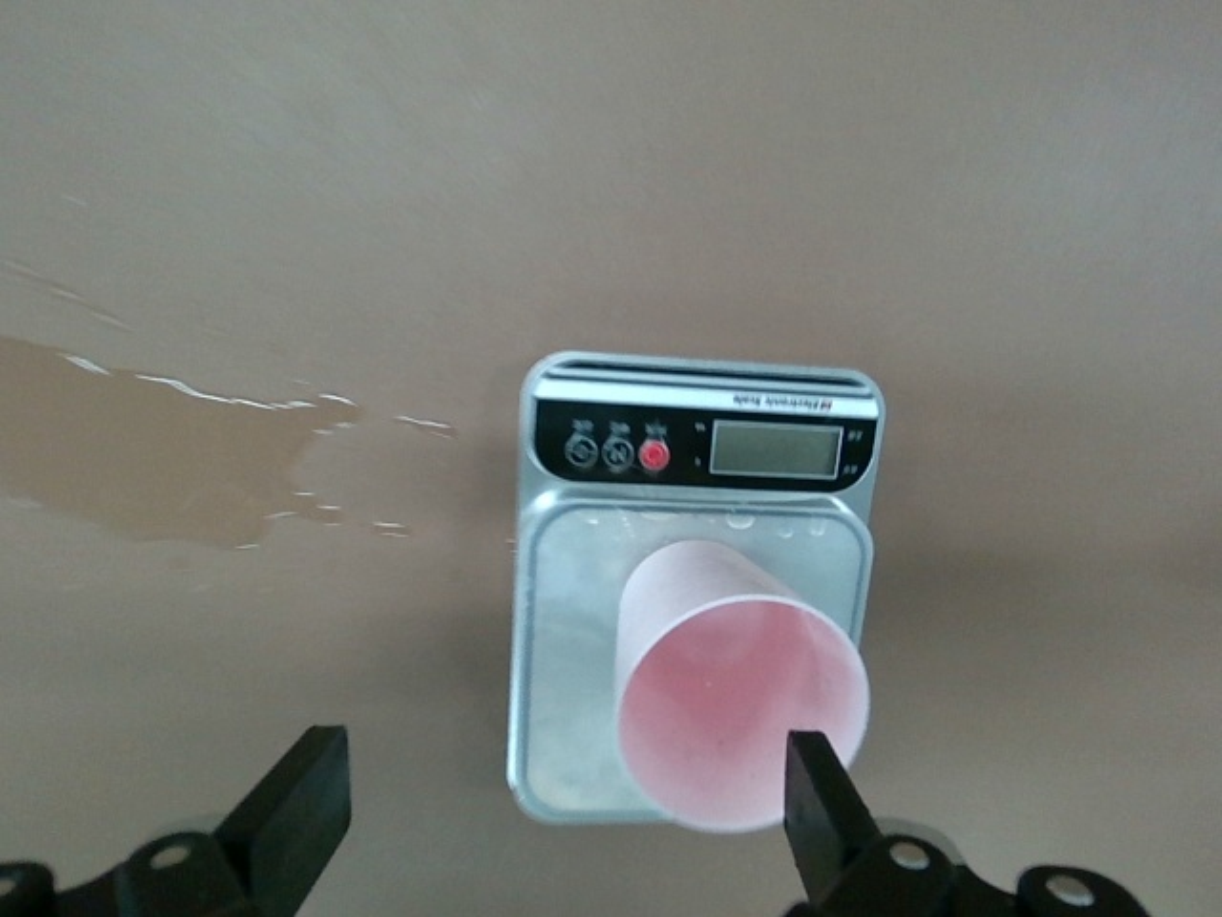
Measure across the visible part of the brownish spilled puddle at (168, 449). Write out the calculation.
Physical size ≈ 7.0 cm
Endpoints: (152, 542), (181, 380)
Size in the image = √((181 − 152)² + (542 − 380)²) = 165 px
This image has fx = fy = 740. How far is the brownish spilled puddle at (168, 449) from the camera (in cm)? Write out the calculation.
Depth = focal length × physical size ÷ size in the image = 740 × 7.0 ÷ 165 = 31.4 cm
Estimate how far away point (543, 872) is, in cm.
36.8
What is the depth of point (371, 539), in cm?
31.6
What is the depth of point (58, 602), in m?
0.31
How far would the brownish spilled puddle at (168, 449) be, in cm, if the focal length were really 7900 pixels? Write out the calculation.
Depth = focal length × physical size ÷ size in the image = 7900 × 7.0 ÷ 165 = 335.2 cm
